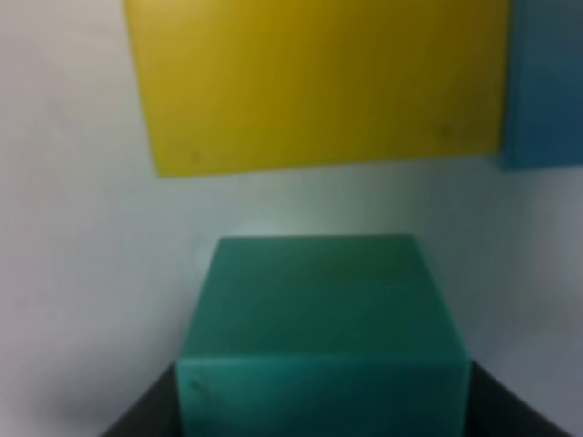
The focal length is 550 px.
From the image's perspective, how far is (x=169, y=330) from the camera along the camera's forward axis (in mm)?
120

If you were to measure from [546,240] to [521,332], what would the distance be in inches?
0.86

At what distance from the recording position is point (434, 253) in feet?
0.372

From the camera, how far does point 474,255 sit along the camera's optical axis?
0.371ft

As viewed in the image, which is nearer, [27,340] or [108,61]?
[108,61]

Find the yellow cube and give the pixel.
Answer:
(314, 82)

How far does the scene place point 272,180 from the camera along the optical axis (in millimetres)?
108

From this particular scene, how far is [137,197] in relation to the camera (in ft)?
0.360

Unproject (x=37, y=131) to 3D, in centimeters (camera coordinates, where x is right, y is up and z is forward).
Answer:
(-4.8, 1.7, 10.5)

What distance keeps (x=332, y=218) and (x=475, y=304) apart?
0.119 ft

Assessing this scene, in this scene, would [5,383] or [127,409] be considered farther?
[5,383]

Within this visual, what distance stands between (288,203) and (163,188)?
0.025 metres

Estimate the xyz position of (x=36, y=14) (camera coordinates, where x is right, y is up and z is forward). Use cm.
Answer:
(-4.5, 3.6, 9.8)

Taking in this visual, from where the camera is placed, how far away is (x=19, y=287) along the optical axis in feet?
0.386

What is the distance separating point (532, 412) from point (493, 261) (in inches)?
1.16

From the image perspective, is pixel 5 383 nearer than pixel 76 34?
No

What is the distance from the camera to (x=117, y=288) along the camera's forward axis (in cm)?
11.7

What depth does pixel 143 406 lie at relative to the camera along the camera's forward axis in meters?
0.101
